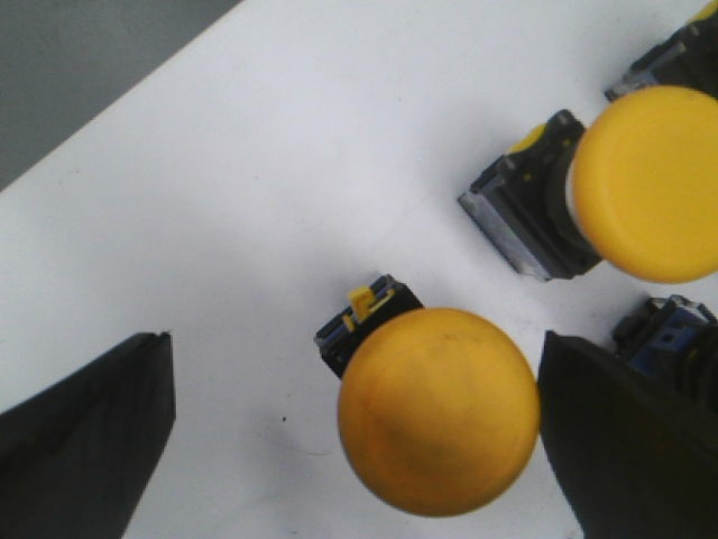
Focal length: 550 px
Input: Looking at this photo, what's the depth of point (541, 221)? [cm] Round it. Digits only.
Output: 14
Input: Which one is closer to the lens, point (338, 330) or point (580, 465), in this image?
Output: point (580, 465)
Input: How far away does point (139, 297) sit from the point where this was shot? [cm] Round it. Digits only.
Output: 17
Input: Depth to point (268, 462), please. [cm] Round it. Digits only.
Output: 17
Input: I need the actual distance from point (139, 297) to point (338, 330), not the on-screen one. [cm] Round it. Digits only.
Output: 6
